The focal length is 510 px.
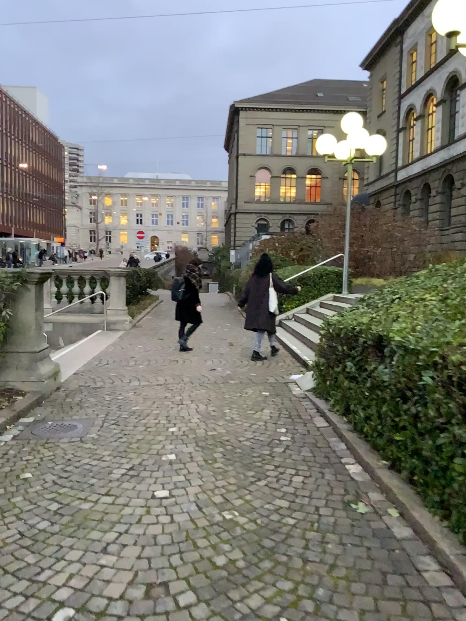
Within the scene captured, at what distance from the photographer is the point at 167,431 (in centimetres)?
443

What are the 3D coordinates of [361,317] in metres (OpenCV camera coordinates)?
(1.20, 0.13, 4.75)

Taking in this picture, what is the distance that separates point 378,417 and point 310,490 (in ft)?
2.71

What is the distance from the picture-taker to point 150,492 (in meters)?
3.28

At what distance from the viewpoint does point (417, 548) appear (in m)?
2.62

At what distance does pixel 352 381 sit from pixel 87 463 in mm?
2315

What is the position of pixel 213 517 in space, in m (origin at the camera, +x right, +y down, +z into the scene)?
(-0.11, 1.24, 2.98)

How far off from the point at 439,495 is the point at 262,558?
106cm

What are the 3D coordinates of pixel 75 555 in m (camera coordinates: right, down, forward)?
(-0.79, 1.27, 2.59)

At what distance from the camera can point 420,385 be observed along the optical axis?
3186mm

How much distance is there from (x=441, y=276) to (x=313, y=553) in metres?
3.11

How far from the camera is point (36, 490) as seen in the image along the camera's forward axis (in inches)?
132

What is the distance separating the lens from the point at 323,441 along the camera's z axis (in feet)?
13.9

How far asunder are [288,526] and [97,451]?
1777 millimetres

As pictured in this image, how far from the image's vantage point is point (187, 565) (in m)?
2.51

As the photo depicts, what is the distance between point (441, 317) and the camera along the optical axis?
3.57 meters

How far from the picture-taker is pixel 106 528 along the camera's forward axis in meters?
2.84
